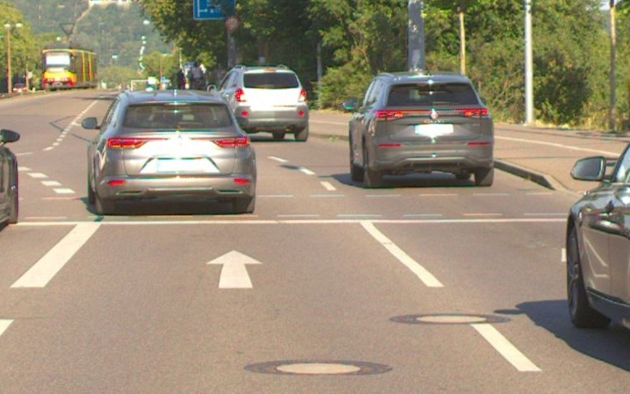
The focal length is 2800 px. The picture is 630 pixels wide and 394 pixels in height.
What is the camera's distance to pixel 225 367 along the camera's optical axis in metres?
15.1

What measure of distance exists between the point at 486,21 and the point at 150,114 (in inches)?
1734

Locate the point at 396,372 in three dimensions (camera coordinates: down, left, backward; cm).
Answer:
(93, -43, -1499)

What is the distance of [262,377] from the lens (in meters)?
14.7

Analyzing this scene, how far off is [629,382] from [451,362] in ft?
4.39

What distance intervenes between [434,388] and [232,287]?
7038 millimetres

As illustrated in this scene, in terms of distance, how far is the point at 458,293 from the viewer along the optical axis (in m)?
20.5

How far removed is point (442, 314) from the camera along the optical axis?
1851 cm

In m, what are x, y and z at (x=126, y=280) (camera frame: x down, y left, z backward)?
(0.65, 1.47, -21.90)

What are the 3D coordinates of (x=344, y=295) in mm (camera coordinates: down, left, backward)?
(701, -216, -20203)

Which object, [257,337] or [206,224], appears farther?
[206,224]

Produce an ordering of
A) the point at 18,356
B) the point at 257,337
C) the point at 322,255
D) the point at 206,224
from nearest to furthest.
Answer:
1. the point at 18,356
2. the point at 257,337
3. the point at 322,255
4. the point at 206,224

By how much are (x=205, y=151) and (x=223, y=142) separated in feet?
0.77

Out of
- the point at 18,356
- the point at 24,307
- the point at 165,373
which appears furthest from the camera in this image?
the point at 24,307

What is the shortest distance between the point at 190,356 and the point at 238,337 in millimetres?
1115

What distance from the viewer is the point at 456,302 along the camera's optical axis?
1962 cm

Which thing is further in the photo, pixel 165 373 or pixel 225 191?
pixel 225 191

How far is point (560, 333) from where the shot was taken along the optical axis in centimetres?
1718

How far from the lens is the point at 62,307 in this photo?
62.7 feet

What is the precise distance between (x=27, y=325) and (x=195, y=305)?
194 cm

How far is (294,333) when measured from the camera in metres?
17.1

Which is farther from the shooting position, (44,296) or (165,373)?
(44,296)

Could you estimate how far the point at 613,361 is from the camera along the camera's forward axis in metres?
15.9
